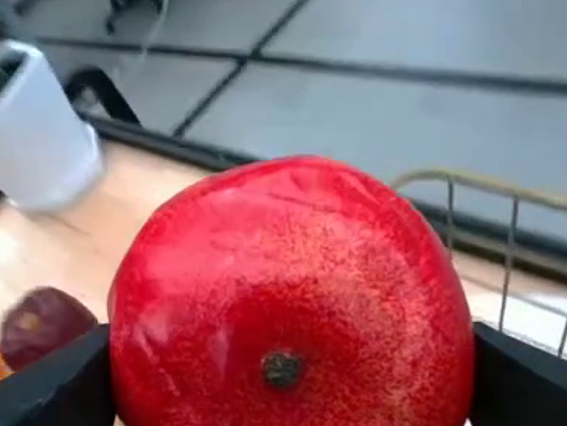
Turning the photo upside down by spinning it 180 degrees, on which side would the glossy dark red apple at column 50, row 317 appear, right or left?
Right
On a mirror-reversed display of this view, which side of the glossy dark red apple at column 50, row 317 would the large red apple at column 291, row 333 show up on, right or left?
Left
Which direction should the large red apple at column 291, row 333 be pushed, away from the camera or toward the camera, so it ends up the same distance from the lens as the glossy dark red apple at column 50, row 317?
Away from the camera
If the large red apple at column 291, row 333 is ranked as less distant from the camera than the glossy dark red apple at column 50, row 317, is that ranking wrong or correct?
Correct
